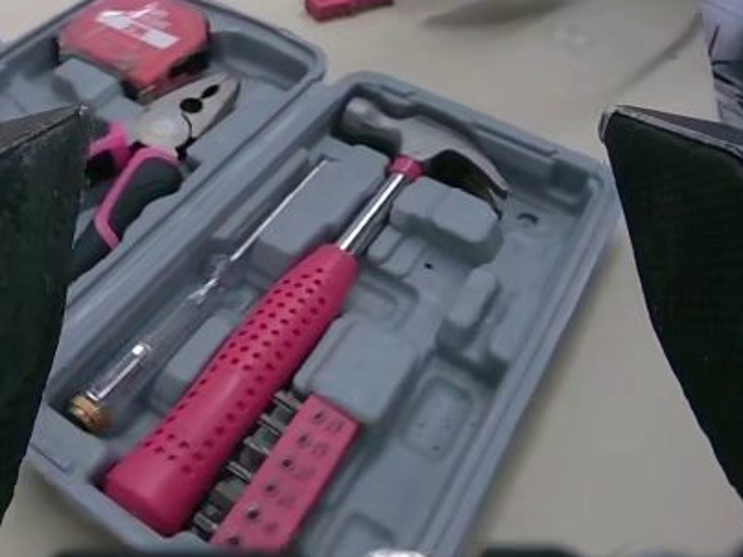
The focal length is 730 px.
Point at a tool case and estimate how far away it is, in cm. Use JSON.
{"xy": [439, 347], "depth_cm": 22.6}
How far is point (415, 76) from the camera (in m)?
0.345
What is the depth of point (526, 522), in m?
0.199
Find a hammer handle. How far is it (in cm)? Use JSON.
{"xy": [165, 476], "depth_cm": 18.2}
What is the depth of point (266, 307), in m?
0.221
